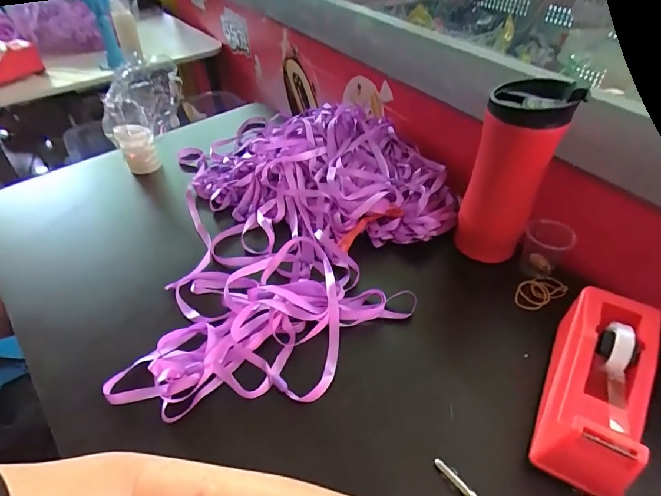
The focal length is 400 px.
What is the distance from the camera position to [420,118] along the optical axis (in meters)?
0.715

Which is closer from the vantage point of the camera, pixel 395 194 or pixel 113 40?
pixel 395 194

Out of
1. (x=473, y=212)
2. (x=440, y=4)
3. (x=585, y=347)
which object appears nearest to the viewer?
(x=585, y=347)

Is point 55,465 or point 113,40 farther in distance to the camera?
point 113,40

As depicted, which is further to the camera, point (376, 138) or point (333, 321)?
point (376, 138)

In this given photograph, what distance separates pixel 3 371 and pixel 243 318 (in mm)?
659

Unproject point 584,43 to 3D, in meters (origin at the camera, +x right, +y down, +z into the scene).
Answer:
(0.486, -0.391, 0.771)

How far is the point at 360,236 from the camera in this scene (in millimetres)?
484

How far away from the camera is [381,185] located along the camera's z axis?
1.629 ft

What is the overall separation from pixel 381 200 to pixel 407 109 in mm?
288

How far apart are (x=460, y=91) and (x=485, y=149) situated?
1.625ft

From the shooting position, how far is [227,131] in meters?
0.811

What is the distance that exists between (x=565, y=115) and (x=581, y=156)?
1.024 feet

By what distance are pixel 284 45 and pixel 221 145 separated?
0.355 m

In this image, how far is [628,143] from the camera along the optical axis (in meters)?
0.607

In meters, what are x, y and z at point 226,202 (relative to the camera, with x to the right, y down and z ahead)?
(-0.145, -0.064, 0.562)

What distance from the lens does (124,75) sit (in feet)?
1.834

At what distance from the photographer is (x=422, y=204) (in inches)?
18.73

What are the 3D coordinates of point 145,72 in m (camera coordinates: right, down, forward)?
(-0.261, -0.248, 0.568)

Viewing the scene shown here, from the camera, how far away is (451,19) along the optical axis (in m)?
1.319

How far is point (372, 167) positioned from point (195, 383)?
1.124 feet

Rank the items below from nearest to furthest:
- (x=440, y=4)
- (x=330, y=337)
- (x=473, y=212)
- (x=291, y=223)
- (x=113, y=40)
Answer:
(x=330, y=337)
(x=473, y=212)
(x=291, y=223)
(x=440, y=4)
(x=113, y=40)

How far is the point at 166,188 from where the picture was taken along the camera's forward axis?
638mm
